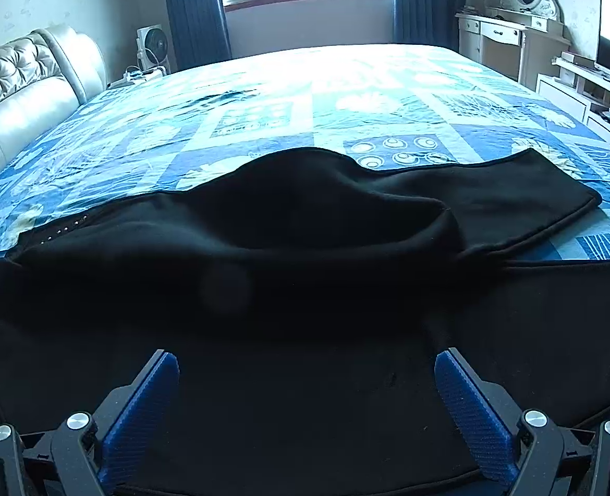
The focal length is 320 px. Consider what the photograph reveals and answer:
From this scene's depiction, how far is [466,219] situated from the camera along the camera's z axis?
27.4cm

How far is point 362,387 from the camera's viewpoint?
0.571 feet

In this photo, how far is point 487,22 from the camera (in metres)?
1.731

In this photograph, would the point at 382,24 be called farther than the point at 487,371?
Yes

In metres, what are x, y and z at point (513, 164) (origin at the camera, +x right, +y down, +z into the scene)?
(0.278, -0.116, 0.351)

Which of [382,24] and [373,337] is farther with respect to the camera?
[382,24]

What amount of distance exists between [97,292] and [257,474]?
21.0 cm

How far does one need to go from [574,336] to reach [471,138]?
351 millimetres

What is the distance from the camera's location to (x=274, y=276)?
0.748 ft

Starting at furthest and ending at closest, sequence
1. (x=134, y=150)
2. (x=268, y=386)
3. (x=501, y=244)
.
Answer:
(x=134, y=150) → (x=501, y=244) → (x=268, y=386)

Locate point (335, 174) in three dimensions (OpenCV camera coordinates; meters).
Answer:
(0.025, -0.061, 0.260)

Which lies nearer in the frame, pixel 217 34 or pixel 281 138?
pixel 281 138

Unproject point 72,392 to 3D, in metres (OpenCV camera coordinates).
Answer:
(-0.179, 0.108, 0.178)

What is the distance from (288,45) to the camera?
2.586 meters

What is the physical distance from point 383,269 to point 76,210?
1.505 feet

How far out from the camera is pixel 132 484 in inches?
5.16

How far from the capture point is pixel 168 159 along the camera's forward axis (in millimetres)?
478

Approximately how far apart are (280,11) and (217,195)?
2987 mm

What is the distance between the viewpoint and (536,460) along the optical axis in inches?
1.72

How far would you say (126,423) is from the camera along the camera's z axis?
6.7cm

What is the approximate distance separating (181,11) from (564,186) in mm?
3172

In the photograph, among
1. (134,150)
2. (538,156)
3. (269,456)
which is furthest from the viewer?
(134,150)

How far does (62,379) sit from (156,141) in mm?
504
